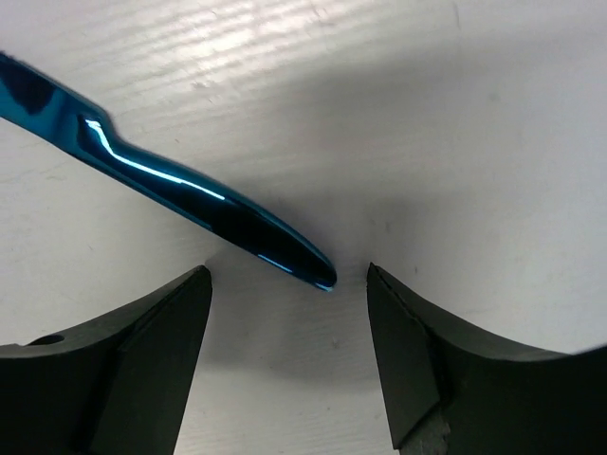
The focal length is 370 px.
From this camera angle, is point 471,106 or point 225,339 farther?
point 225,339

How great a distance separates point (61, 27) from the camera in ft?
0.376

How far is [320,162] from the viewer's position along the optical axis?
13.0 centimetres

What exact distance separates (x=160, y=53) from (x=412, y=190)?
9.6cm

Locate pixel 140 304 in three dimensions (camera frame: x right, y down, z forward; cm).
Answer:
(-4.4, 1.9, 10.0)

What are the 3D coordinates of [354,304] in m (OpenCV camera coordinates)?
(0.021, 0.029, 0.153)

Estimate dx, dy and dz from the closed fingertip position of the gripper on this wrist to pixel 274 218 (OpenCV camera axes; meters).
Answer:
(-0.004, -0.022, -0.013)

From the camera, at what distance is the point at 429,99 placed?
12.2 centimetres

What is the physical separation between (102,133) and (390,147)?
9.7cm

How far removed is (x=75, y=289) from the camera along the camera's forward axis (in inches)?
5.92

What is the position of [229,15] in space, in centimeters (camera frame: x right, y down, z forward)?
(-2.3, -6.7, 11.3)

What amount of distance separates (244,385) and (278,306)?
4.6cm

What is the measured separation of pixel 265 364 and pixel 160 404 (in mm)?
71

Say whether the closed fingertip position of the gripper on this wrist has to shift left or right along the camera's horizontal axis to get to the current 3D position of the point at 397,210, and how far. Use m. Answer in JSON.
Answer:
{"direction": "right", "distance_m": 0.041}

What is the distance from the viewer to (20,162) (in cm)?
13.1

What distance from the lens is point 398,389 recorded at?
0.100 meters

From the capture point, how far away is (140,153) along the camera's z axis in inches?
4.99

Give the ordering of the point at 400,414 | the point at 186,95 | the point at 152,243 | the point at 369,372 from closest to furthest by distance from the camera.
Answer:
the point at 400,414, the point at 186,95, the point at 152,243, the point at 369,372

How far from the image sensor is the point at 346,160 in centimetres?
13.0

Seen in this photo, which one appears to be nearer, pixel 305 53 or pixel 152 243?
pixel 305 53

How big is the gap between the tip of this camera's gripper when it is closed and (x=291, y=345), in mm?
34

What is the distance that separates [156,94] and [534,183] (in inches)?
5.34

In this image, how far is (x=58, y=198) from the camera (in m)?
0.136

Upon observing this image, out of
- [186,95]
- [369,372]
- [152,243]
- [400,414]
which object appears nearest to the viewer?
[400,414]

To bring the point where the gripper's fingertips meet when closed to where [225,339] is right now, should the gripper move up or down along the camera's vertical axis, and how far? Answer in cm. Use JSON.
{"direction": "down", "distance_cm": 2.9}

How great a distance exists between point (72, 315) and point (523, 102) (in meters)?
0.190

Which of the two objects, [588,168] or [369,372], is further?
[369,372]
